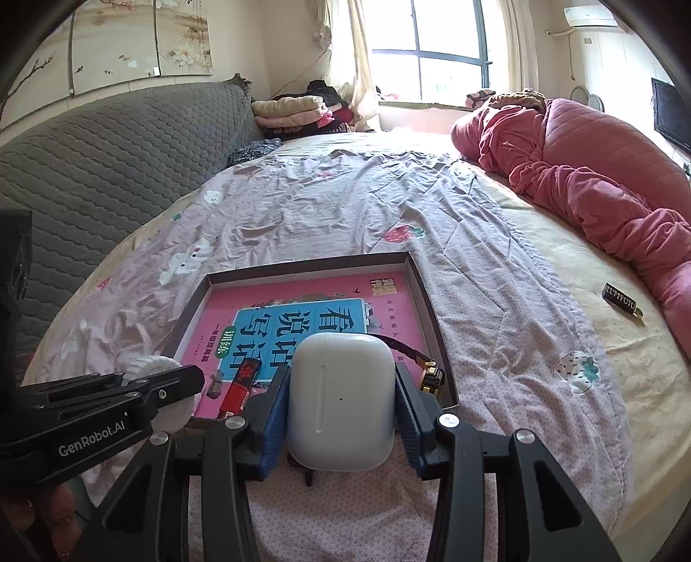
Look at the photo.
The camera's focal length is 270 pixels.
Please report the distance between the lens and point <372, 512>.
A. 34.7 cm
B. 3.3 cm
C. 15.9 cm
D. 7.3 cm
C

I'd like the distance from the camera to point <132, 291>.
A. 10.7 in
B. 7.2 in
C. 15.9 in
C

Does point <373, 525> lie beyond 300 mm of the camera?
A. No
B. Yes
A

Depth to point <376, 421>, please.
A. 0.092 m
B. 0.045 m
A

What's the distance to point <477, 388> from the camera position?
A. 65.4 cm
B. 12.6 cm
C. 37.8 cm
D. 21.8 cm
D

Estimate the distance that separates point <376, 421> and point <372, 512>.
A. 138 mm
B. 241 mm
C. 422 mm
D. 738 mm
A

